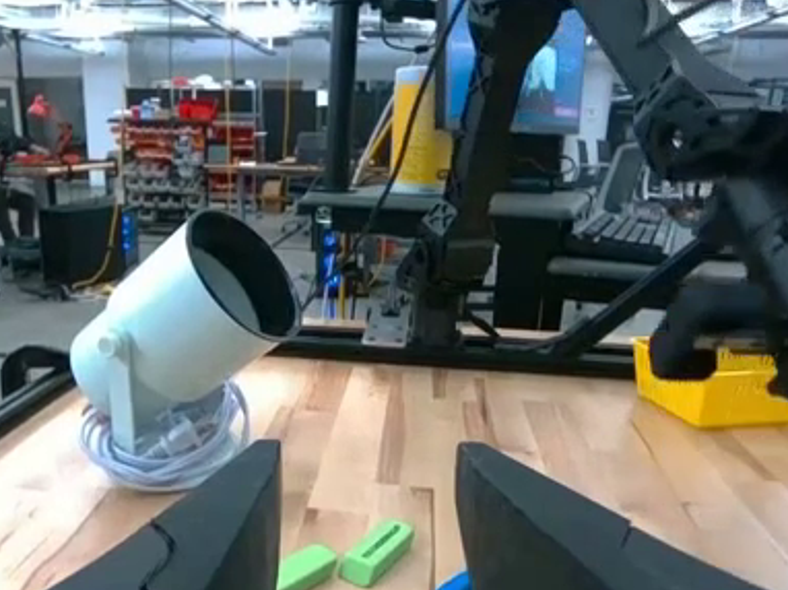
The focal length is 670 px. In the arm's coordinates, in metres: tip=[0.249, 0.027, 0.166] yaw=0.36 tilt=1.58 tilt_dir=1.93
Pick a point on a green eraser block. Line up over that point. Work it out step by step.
Green eraser block: at (388, 541)
Where the gripper would land: below the picture
Offset right in the picture ≈ 0.030 m
Offset up in the picture ≈ 0.179 m
Picture right, in the arm's axes = (cos(yaw), sin(yaw)) = (cos(0.36), sin(0.36)) = (0.936, 0.352)
Picture up, in the arm's axes = (-sin(yaw), cos(yaw)) = (-0.352, 0.936)
Move = offset right × picture right + offset up × picture up = 0.030 × (0.936, 0.352) + 0.179 × (-0.352, 0.936) = (-0.035, 0.178) m
Target = tip + move = (0.249, 0.027) + (-0.035, 0.178) = (0.214, 0.205) m
Distance to move = √((-0.035)² + 0.178²) = 0.181 m
Lined up before moving (within 0.02 m)? 0.181 ≥ 0.02, so no
